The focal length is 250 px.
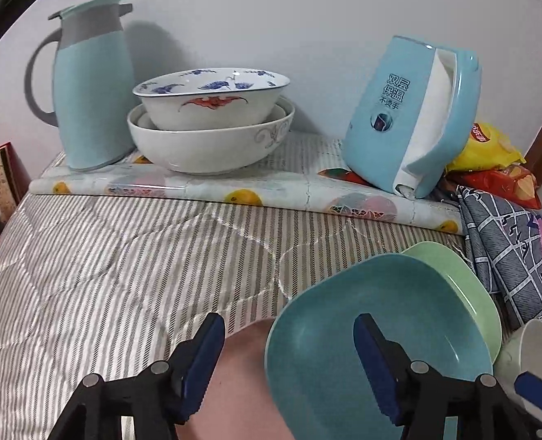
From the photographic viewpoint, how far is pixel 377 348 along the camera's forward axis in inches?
3.12

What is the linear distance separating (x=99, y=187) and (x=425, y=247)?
36.0 cm

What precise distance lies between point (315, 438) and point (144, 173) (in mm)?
285

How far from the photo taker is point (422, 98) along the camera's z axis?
0.21 meters

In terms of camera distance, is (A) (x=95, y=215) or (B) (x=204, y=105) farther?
(A) (x=95, y=215)

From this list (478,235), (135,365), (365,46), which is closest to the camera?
(135,365)

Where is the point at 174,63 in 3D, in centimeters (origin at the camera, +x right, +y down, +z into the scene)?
(-15.1, -24.6, 31.5)

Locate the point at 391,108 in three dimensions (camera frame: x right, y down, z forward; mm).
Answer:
(130, -130, 239)

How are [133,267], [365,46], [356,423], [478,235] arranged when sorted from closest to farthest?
[356,423]
[133,267]
[478,235]
[365,46]

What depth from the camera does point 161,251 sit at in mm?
214

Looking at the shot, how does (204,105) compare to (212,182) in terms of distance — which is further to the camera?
(212,182)

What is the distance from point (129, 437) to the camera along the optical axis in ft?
0.34

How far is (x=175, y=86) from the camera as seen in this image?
0.30 m

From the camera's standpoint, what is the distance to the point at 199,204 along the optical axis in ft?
0.84

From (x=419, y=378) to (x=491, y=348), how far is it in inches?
7.59

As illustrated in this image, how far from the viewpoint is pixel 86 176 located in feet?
0.82

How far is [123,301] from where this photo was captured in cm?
17.8

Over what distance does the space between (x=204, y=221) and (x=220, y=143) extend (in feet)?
0.25

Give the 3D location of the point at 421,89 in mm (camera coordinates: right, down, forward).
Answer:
(153, -145, 206)

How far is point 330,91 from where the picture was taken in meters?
0.35

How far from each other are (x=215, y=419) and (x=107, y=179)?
0.26 metres

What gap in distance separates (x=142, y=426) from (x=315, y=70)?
0.41m

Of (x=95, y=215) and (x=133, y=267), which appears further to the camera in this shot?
(x=95, y=215)
